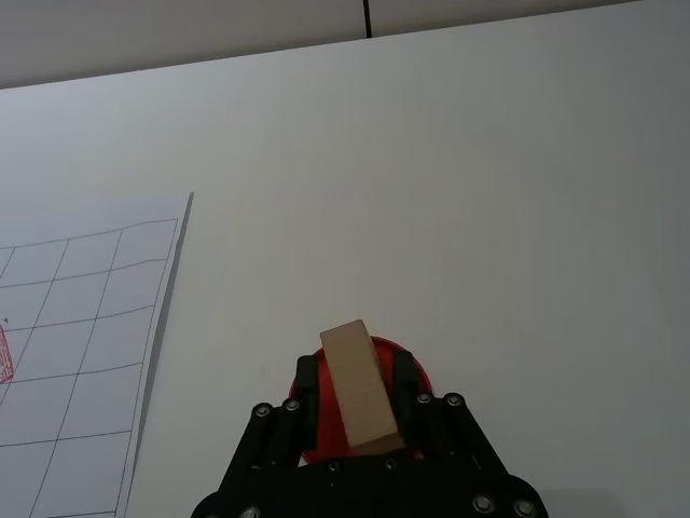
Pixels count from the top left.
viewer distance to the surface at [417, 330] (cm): 20.9
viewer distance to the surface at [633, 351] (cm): 18.8
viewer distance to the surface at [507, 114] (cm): 28.1
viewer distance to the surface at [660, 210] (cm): 22.7
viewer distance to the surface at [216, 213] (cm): 27.3
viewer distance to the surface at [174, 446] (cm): 19.4
